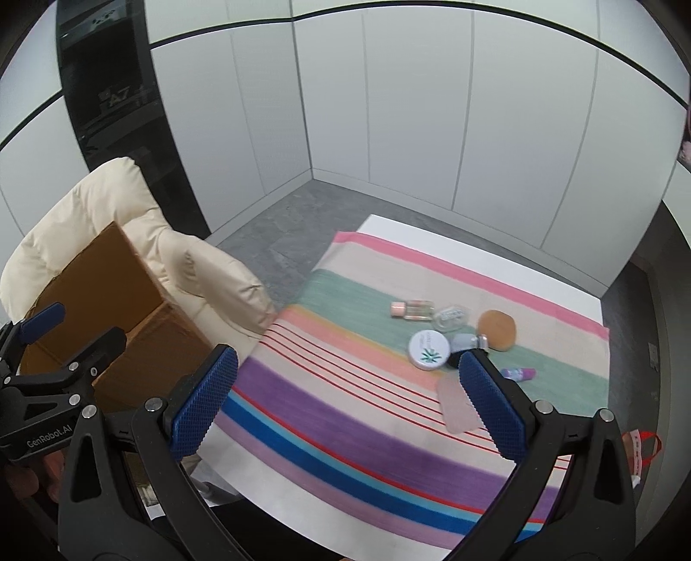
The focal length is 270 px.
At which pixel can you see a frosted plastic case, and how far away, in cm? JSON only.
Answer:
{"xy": [457, 408], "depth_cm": 28.5}

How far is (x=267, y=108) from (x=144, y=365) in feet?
4.288

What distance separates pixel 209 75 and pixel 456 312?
1223 millimetres

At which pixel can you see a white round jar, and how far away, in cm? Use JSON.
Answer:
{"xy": [428, 350], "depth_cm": 33.0}

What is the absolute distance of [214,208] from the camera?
3.769 ft

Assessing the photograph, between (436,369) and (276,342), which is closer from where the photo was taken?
(436,369)

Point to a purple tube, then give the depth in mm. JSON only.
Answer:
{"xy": [521, 373], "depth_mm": 286}

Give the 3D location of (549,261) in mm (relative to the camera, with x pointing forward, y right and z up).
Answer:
(977, 946, 47)

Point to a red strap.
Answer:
(648, 449)

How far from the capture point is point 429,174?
3.715 feet

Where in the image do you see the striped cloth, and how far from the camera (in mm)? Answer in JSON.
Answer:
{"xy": [345, 414], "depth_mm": 294}

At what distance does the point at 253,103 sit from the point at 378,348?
123.9 cm

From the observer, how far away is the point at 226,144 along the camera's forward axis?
1041mm

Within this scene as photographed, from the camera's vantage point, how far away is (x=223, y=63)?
30.95 inches

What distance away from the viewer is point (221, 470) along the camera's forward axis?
239 mm

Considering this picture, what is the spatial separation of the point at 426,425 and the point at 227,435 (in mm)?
255

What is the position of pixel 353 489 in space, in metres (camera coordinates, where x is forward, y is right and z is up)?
(0.228, 0.008, -0.248)

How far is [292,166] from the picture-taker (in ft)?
4.759

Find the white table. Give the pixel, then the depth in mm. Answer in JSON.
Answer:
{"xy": [388, 227], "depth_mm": 532}

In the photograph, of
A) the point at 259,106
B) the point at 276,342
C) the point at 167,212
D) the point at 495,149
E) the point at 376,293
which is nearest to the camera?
the point at 276,342

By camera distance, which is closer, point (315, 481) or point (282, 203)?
point (315, 481)

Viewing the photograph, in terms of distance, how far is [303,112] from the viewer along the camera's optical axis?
131.0 centimetres

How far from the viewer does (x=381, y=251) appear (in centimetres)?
48.2
